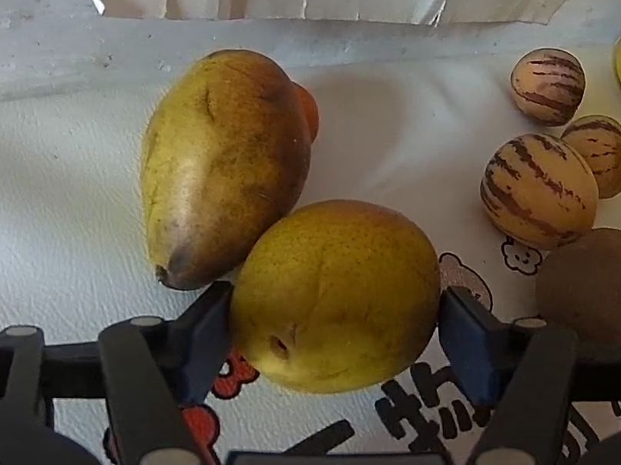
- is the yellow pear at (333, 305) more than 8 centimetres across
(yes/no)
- No.
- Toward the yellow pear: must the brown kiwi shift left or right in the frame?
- Left.
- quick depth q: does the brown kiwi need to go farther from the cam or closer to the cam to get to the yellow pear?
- Closer.
